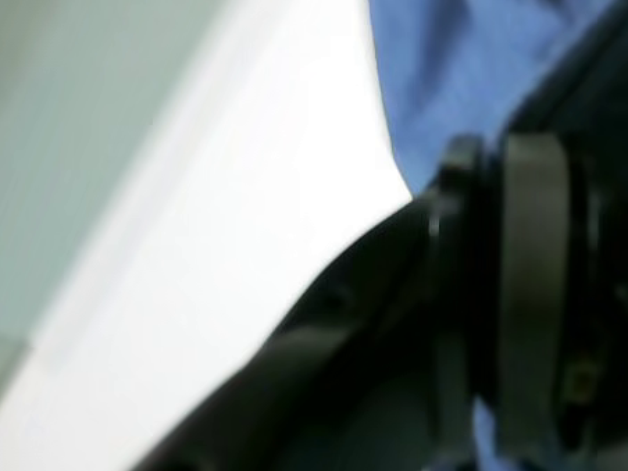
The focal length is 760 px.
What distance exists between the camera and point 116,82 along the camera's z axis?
0.564 metres

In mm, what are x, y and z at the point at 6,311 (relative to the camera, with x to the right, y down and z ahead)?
(-216, 56, 637)

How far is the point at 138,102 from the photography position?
1.878ft

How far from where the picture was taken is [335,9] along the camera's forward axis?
46.6 cm

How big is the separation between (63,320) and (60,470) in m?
0.123

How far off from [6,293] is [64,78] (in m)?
0.173

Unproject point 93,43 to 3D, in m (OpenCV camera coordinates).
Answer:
(-0.136, -0.125, 0.548)

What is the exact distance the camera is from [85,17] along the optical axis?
0.539m

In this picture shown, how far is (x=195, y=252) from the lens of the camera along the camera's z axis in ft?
1.653

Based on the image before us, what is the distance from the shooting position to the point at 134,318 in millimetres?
541

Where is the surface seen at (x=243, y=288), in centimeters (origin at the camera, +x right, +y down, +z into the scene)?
(-3.5, 2.9, 44.6)

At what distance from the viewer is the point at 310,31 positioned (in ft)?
1.578

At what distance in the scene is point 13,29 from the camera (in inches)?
20.99

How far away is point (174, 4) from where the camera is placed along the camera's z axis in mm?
545

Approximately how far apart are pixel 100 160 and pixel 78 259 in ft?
0.271
